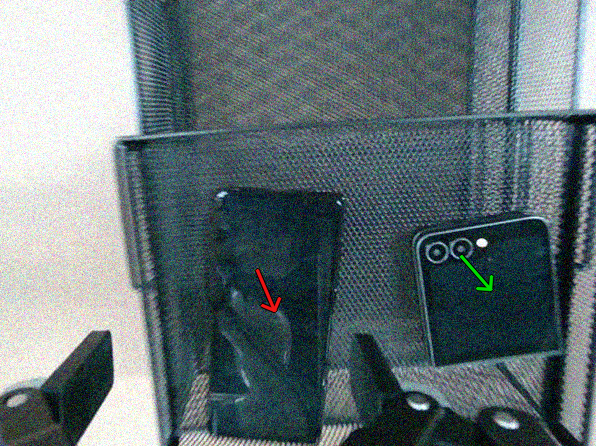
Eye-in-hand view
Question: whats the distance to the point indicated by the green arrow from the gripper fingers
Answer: 150 millimeters

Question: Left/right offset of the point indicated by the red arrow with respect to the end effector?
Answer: Right by 19 millimeters

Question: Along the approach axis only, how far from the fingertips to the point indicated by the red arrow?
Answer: 65 millimeters

